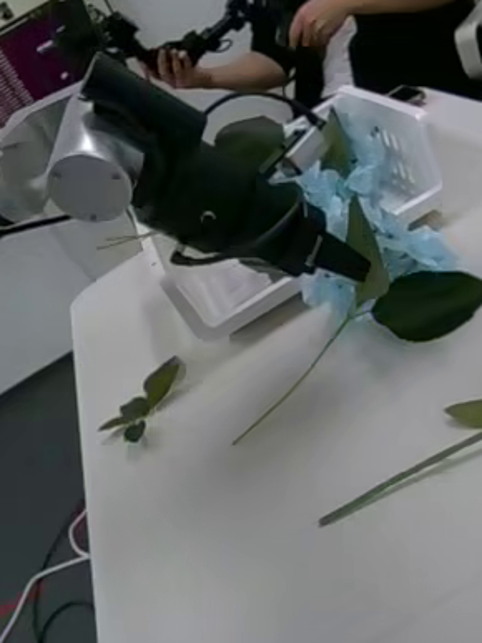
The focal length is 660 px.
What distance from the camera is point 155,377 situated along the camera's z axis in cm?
80.8

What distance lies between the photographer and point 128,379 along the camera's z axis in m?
0.860

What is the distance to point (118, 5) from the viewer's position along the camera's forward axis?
89.73 inches

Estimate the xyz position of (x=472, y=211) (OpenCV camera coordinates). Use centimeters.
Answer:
(27.5, -13.0, 77.1)

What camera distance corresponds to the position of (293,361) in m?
0.715

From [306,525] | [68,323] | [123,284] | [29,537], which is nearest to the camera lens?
[306,525]

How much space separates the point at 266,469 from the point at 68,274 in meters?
2.146

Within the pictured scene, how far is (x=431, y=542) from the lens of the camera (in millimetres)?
459

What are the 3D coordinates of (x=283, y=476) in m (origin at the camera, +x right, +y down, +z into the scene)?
(0.039, 0.141, 0.585)

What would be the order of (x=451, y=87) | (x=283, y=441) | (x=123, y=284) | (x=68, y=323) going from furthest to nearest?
1. (x=68, y=323)
2. (x=451, y=87)
3. (x=123, y=284)
4. (x=283, y=441)

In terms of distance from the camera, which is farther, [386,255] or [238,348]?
[238,348]

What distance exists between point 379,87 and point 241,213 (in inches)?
42.67

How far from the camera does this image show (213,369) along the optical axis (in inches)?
30.74

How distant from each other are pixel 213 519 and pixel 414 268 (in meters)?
0.314

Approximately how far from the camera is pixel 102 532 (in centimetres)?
65.0

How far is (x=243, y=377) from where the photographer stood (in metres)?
0.734

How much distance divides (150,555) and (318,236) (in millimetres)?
326

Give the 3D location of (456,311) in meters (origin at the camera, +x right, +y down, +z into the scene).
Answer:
(0.210, -0.010, 0.630)

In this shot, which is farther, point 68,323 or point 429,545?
point 68,323

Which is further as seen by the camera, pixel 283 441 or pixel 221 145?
pixel 221 145

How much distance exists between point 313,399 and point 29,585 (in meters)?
1.481

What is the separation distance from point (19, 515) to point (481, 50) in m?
1.883

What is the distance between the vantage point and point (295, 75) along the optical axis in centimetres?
152.6
